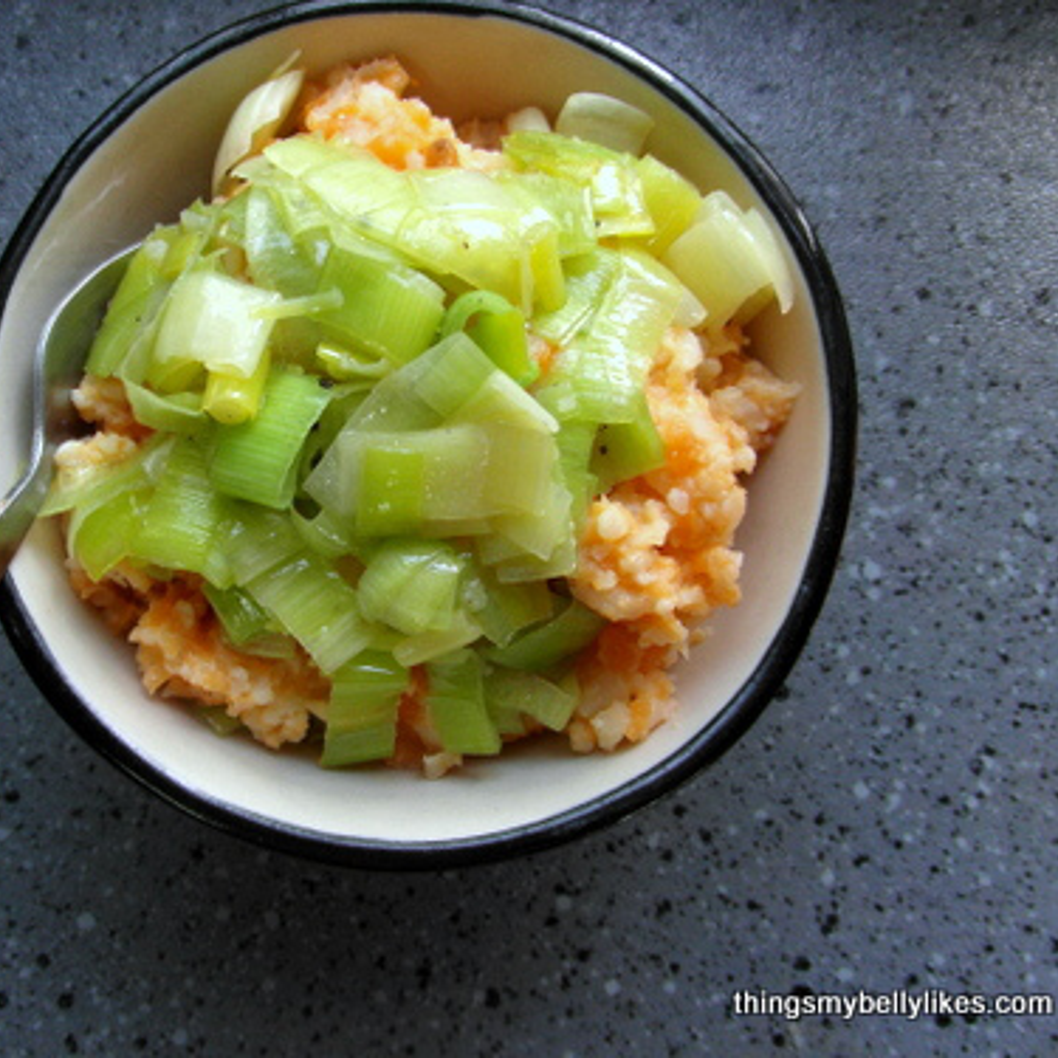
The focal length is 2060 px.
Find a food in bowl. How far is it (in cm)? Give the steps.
Position in the image: (427, 427)
Edge pixels: (117, 630), (754, 213)
Apparent size = √((754 - 117)² + (630 - 213)²) = 761 px
True size ≈ 11.5 cm
Depth = focal length · true size / apparent size = 2060 · 11.5 / 761 = 31.1 cm
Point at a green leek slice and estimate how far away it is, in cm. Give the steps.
Position in the image: (269, 441)
Edge pixels: (235, 497), (311, 376)
Apparent size = √((311 - 235)² + (497 - 376)²) = 143 px
True size ≈ 2.1 cm
Depth = focal length · true size / apparent size = 2060 · 2.1 / 143 = 30.3 cm
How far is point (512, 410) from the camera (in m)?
0.295
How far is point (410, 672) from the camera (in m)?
0.317
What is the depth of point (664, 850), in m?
0.365
